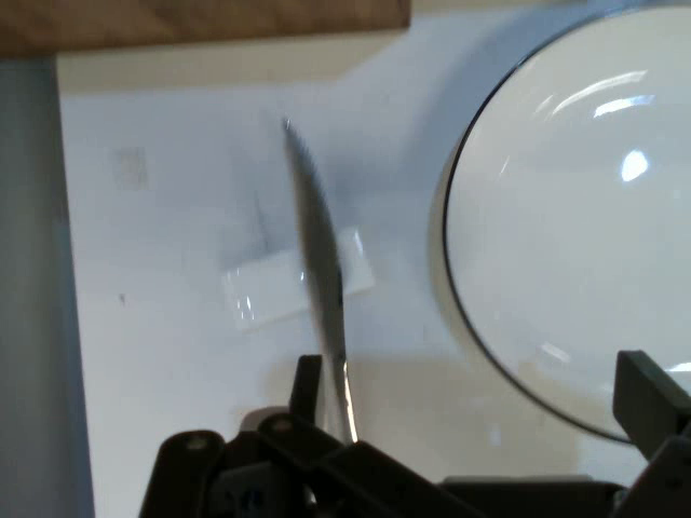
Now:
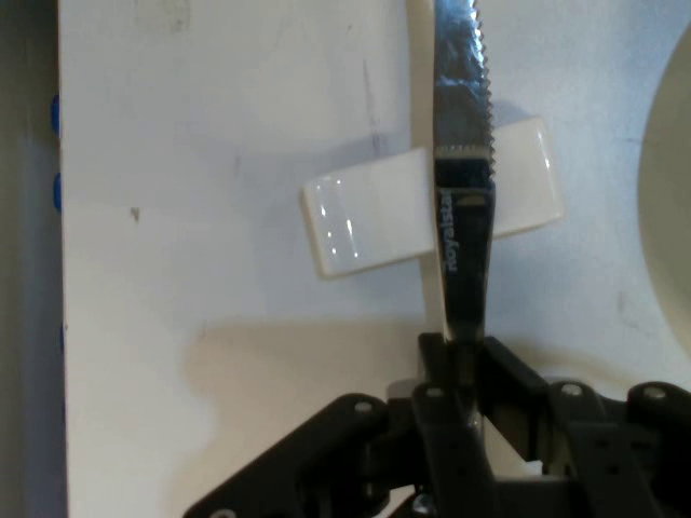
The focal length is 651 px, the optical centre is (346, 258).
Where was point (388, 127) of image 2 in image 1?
[274, 233]
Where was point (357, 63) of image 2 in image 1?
[252, 194]
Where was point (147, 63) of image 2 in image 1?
[123, 202]
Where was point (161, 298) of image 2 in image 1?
[142, 351]
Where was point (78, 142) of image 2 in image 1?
[84, 256]
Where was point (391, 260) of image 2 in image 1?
[278, 318]
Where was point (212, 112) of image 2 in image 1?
[165, 231]
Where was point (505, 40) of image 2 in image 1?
[340, 174]
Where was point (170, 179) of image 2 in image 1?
[142, 275]
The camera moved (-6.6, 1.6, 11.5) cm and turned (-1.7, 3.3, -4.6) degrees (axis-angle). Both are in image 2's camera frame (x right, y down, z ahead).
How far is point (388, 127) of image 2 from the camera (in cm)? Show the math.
In image 1: (274, 233)
Lens distortion: small
Without the rotation = (274, 233) rotated by (1.7, -3.3, 4.6) degrees = (239, 206)
Shift in x = 239 − 388 = -149 px
Pixels from centre = 239 − 346 = -107 px
Depth = (focal length × move right − pixels from centre × move ahead) ÷ shift = (651 × (-6.6) − (-107) × 11.5) ÷ (-149) = (-4296.6 − (-1230.5)) ÷ (-149) = -3066.1 ÷ (-149) = 20.6 cm
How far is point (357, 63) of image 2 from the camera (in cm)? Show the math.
In image 1: (252, 194)
Lens distortion: small
Without the rotation = (252, 194) rotated by (1.7, -3.3, 4.6) degrees = (219, 165)
Shift in x = 219 − 357 = -138 px
Pixels from centre = 219 − 346 = -127 px
Depth = (focal length × move right − pixels from centre × move ahead) ÷ shift = (651 × (-6.6) − (-127) × 11.5) ÷ (-138) = (-4296.6 − (-1460.5)) ÷ (-138) = -2836.1 ÷ (-138) = 20.6 cm
